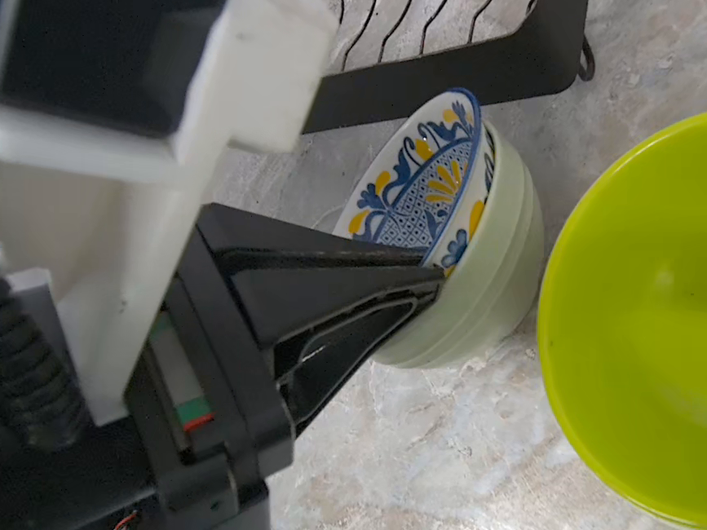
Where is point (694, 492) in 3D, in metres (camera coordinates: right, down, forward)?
(0.101, 0.064, 0.142)

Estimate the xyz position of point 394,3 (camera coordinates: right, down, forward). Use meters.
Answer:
(0.033, -0.171, 0.404)

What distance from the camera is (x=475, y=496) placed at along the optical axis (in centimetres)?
27.5

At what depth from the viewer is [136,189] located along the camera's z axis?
0.116m

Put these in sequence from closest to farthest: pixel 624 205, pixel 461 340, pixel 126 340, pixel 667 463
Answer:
1. pixel 126 340
2. pixel 667 463
3. pixel 624 205
4. pixel 461 340

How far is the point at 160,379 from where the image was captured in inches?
5.25

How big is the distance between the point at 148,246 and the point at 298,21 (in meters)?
0.048

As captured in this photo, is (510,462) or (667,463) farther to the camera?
(510,462)

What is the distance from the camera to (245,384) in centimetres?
13.4

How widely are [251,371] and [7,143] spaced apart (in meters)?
0.063

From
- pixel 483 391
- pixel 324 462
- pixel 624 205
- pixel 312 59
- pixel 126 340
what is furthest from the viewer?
pixel 324 462

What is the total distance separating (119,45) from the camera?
9.4cm

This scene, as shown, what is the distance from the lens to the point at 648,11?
0.860 feet

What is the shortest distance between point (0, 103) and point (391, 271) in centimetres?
11.4

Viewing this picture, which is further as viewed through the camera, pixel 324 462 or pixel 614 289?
pixel 324 462

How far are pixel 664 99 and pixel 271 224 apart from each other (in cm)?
19.9

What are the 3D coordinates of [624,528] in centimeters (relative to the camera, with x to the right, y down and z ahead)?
(11.8, 10.9, 21.6)

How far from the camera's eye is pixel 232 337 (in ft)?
0.461

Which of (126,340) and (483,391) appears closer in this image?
(126,340)

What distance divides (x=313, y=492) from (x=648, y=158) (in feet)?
0.934

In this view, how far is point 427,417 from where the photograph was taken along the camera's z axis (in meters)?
0.309

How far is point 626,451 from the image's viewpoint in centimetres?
16.1
